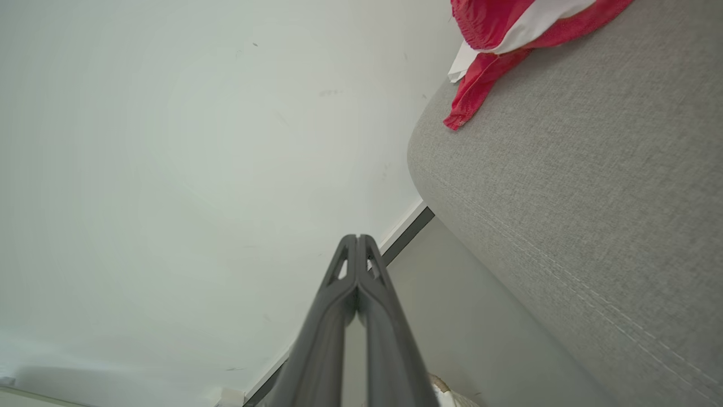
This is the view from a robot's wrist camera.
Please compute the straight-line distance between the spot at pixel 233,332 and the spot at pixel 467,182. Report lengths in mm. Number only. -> 872
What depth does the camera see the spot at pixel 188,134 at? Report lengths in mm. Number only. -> 576
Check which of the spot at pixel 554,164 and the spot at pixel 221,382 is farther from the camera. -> spot at pixel 221,382
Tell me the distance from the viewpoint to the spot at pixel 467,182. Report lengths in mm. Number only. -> 275
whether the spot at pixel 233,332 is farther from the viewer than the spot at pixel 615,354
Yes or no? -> yes
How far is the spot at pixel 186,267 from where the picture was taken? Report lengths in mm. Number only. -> 725
